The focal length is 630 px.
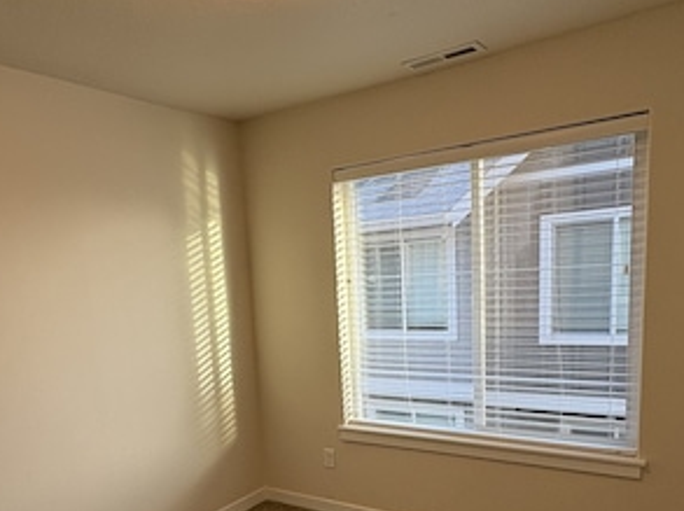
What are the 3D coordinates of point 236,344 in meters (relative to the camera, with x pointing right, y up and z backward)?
(-0.63, -0.54, -3.65)

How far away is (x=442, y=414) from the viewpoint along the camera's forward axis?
3292mm

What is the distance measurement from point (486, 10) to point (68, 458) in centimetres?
245

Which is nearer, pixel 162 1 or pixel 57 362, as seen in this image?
pixel 162 1

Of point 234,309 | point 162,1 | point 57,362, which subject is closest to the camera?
point 162,1

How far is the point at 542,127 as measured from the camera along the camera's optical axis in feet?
9.68

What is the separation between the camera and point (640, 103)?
9.08 ft

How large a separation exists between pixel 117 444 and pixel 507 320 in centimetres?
195

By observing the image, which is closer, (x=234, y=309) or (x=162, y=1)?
(x=162, y=1)

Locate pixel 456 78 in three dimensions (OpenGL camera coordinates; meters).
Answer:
(0.48, 0.75, -3.15)

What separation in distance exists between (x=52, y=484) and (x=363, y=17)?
2.24m

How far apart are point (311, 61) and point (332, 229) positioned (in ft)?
3.04

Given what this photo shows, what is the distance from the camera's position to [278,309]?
3709 millimetres

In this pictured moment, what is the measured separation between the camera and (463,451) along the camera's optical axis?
3138mm

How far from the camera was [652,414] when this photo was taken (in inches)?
107

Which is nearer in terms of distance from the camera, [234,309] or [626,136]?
[626,136]

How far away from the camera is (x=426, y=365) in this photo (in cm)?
335

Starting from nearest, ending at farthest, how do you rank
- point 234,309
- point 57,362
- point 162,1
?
point 162,1
point 57,362
point 234,309

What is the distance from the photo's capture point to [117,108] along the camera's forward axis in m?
3.04

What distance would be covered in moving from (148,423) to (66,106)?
152cm

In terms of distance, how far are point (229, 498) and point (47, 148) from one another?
7.03 feet

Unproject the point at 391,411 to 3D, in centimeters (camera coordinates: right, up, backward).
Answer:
(26, -89, -346)

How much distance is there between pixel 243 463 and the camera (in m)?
3.63
